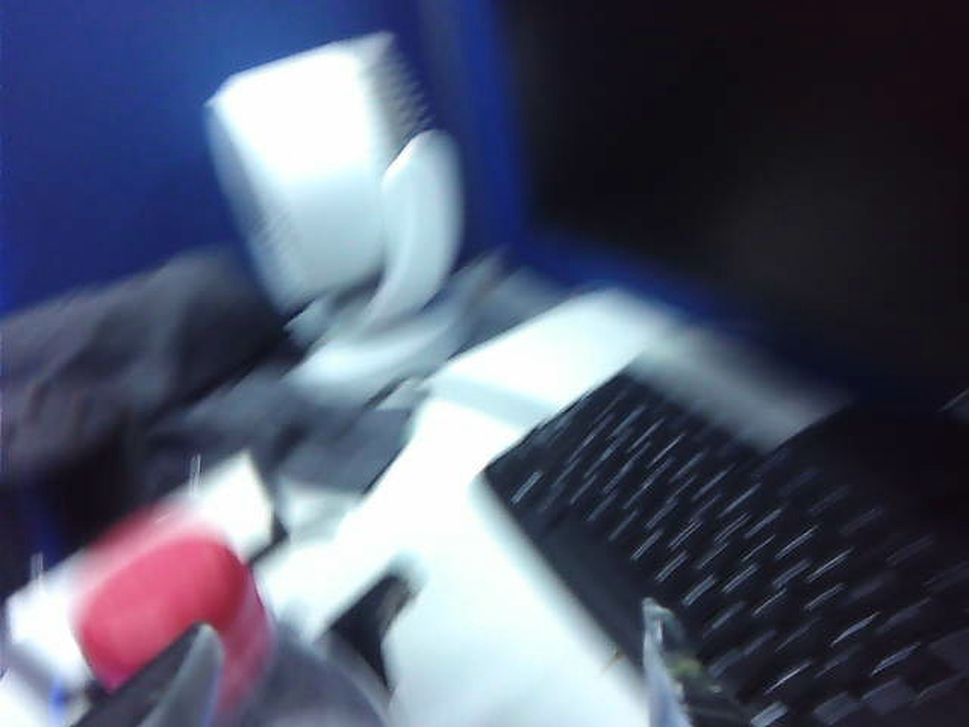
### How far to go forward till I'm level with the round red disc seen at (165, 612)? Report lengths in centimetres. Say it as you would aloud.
Two centimetres

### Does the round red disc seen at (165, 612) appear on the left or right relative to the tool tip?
Left

